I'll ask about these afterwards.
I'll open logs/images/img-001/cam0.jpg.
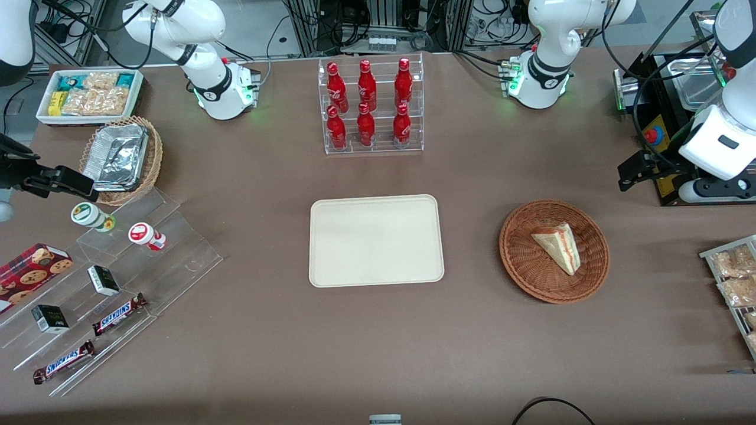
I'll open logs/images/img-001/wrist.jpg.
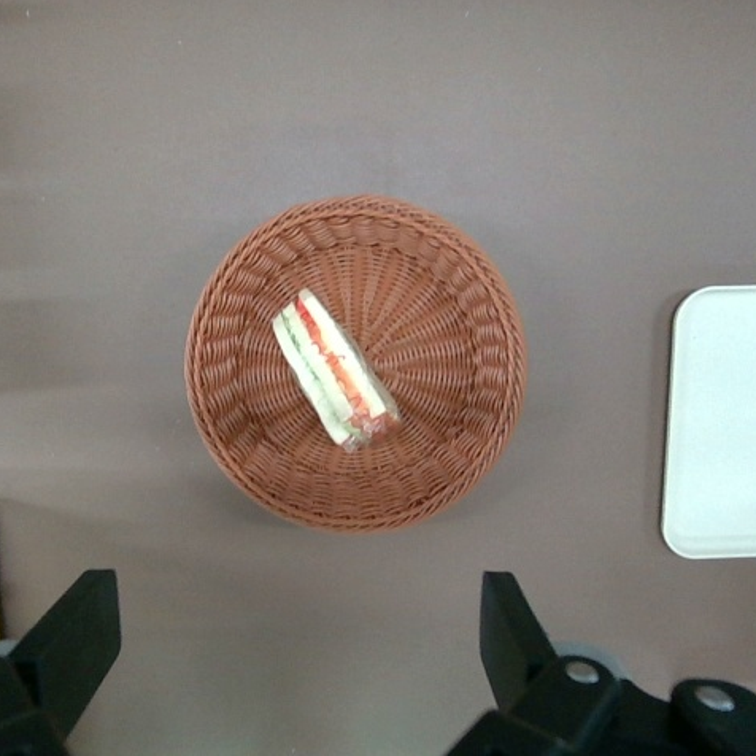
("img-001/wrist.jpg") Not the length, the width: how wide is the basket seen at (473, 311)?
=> 11.5 inches.
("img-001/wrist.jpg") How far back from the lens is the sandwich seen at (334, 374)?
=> 19.1 inches.
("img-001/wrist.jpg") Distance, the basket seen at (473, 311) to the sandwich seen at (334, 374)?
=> 5.8 inches.
